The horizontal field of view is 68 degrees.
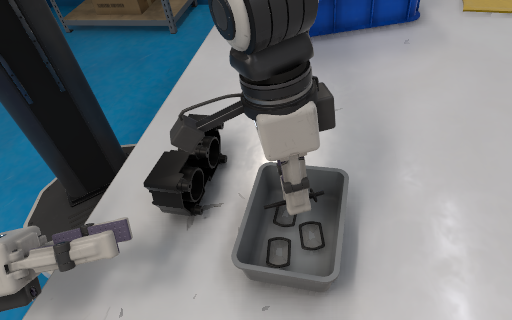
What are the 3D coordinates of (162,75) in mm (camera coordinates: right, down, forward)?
(-556, -503, 2240)

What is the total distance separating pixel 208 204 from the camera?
0.536 metres

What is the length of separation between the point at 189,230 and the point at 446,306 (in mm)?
318

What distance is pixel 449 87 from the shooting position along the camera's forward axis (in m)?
0.655

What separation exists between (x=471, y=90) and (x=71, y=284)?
681 millimetres

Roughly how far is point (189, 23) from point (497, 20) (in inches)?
88.30

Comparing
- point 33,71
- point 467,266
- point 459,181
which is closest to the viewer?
point 467,266

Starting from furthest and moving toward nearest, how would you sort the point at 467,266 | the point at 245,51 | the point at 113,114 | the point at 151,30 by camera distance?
the point at 151,30, the point at 113,114, the point at 467,266, the point at 245,51

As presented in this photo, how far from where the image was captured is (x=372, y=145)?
579mm

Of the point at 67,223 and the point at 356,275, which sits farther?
the point at 67,223

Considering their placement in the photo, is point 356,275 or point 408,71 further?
point 408,71

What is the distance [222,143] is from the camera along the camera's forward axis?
0.623 m

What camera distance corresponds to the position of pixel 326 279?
1.264 ft

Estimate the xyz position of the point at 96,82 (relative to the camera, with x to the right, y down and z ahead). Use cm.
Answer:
(-96.3, -46.8, 227.3)

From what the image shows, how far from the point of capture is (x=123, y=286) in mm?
462

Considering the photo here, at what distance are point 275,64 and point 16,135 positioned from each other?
2.123 metres

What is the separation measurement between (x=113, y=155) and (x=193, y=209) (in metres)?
0.818

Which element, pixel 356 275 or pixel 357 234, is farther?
pixel 357 234

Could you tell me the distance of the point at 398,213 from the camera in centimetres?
48.9

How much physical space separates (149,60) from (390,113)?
80.70 inches

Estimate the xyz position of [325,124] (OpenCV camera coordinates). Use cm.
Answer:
(6.5, -3.3, 35.2)

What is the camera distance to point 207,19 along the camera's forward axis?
8.855 feet

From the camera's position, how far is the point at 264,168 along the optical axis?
50.5 cm
